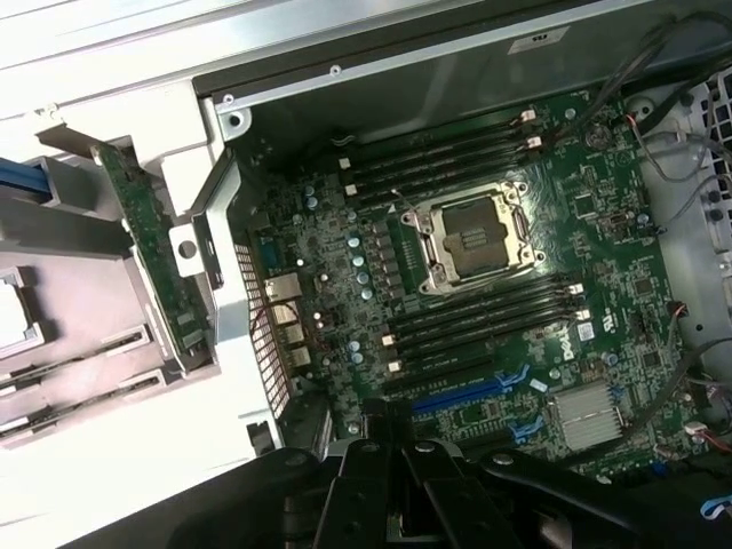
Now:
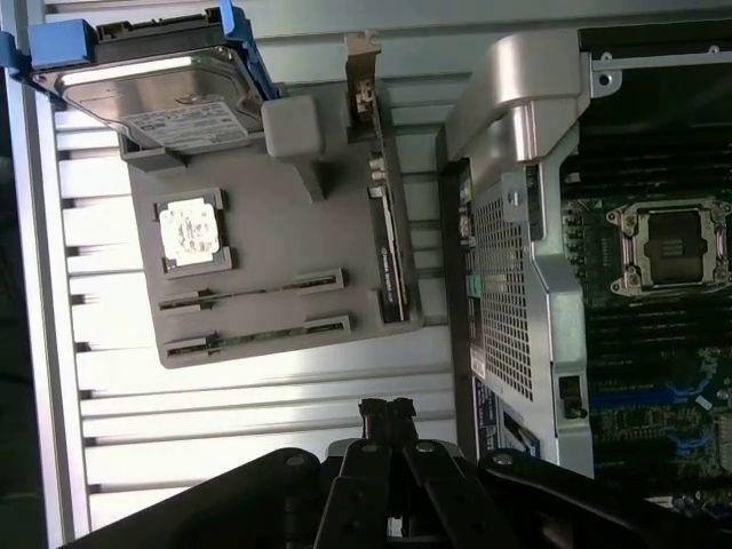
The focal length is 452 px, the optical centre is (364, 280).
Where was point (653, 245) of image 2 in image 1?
[452, 239]
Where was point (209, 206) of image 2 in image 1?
[10, 286]
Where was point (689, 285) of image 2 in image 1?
[497, 272]
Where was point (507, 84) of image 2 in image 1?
[140, 145]
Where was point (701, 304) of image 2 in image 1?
[515, 288]
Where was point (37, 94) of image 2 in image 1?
out of view
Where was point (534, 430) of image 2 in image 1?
hidden
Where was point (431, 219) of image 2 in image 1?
hidden
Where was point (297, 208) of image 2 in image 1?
[102, 270]
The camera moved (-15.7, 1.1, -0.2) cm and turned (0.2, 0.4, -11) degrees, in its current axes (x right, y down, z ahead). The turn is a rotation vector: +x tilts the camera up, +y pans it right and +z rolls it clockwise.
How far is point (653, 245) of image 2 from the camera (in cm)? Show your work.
In image 1: (452, 239)
Lens distortion: small
Without the rotation = (452, 239) rotated by (-0.2, -0.4, 11) degrees = (455, 258)
Disparity in x = 455 - 653 = -198 px
Pixels from centre = 455 - 364 = 91 px
Depth = (focal length * move right - pixels from centre * move ahead) / disparity = (452 * (-15.7) - 91 * (-0.2)) / (-198) = (-7096.4 - (-18.2)) / (-198) = -7078.2 / (-198) = 35.7 cm
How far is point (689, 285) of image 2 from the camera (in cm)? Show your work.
In image 1: (497, 272)
Lens distortion: small
Without the rotation = (497, 272) rotated by (-0.2, -0.4, 11) degrees = (493, 299)
Disparity in x = 493 - 689 = -196 px
Pixels from centre = 493 - 364 = 129 px
Depth = (focal length * move right - pixels from centre * move ahead) / disparity = (452 * (-15.7) - 129 * (-0.2)) / (-196) = (-7096.4 - (-25.8)) / (-196) = -7070.6 / (-196) = 36.1 cm
